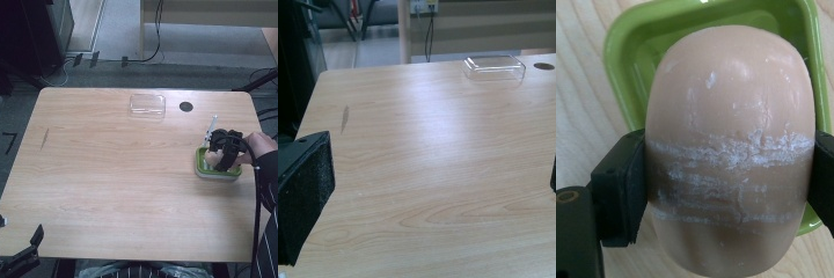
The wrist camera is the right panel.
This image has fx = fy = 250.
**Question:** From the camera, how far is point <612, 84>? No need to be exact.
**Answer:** Roughly 0.11 m from the viewpoint.

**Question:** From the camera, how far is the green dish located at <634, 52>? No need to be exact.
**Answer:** Roughly 0.12 m from the viewpoint.

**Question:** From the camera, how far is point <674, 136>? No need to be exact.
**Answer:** Roughly 0.08 m from the viewpoint.

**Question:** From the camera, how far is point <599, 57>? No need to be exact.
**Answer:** Roughly 0.14 m from the viewpoint.

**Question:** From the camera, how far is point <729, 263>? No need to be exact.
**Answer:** Roughly 0.09 m from the viewpoint.

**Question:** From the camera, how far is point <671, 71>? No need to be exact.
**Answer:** Roughly 0.08 m from the viewpoint.

